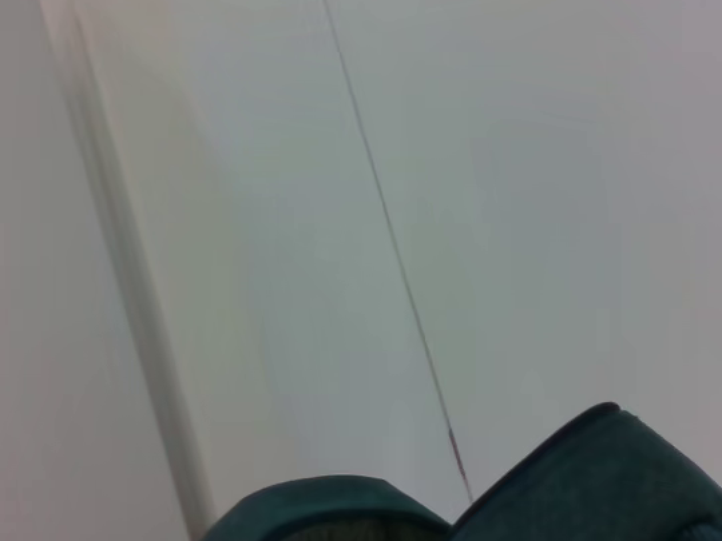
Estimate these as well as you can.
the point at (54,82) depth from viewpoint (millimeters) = 1345
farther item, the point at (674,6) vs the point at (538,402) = point at (538,402)
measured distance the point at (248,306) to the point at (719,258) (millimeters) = 655
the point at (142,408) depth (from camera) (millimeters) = 1332
